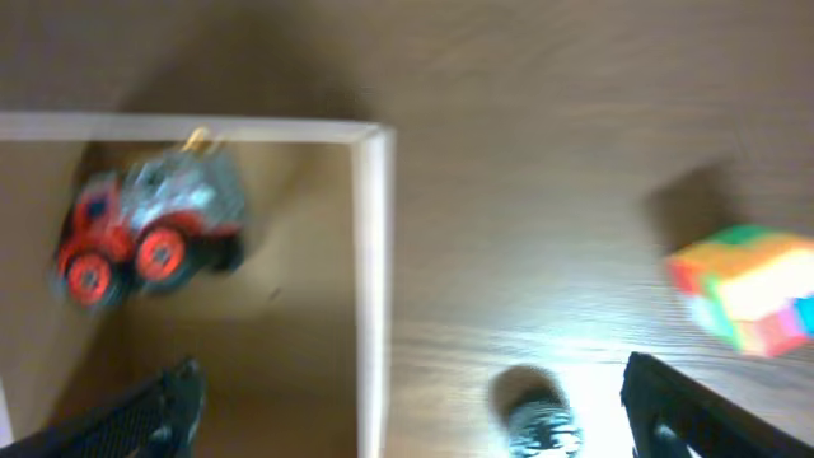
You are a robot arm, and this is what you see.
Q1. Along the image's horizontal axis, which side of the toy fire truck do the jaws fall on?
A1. right

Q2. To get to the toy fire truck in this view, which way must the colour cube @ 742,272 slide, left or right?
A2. left

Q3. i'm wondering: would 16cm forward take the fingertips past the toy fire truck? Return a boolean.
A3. true

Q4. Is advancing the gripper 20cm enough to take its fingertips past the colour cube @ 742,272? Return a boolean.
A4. true

